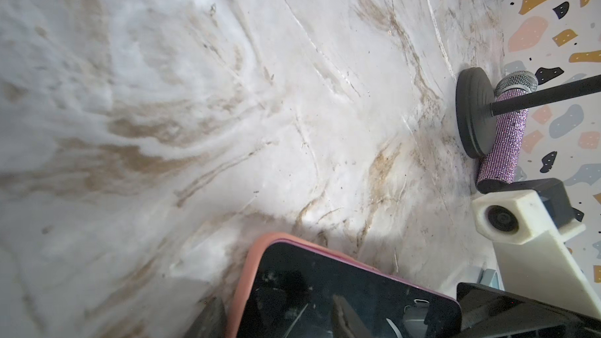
**Question:** Up or down in my own frame, to aim at the phone at [279, 337]?
**Answer:** down

**Question:** How much distance separates the camera from the phone at [279, 337]? In m, please. Roughly is fine.
**Answer:** 0.10 metres

